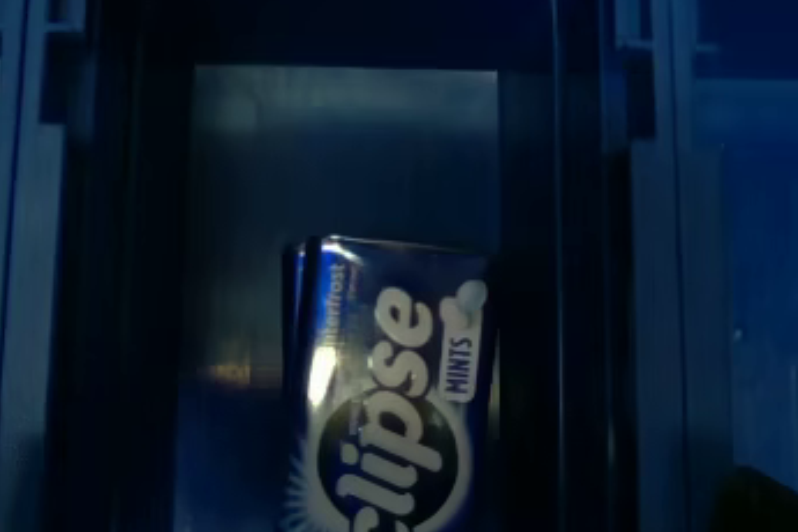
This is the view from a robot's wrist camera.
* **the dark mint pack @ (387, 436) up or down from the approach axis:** down
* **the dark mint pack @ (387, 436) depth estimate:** 5.7 in
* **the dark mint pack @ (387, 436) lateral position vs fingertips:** 0.2 in right
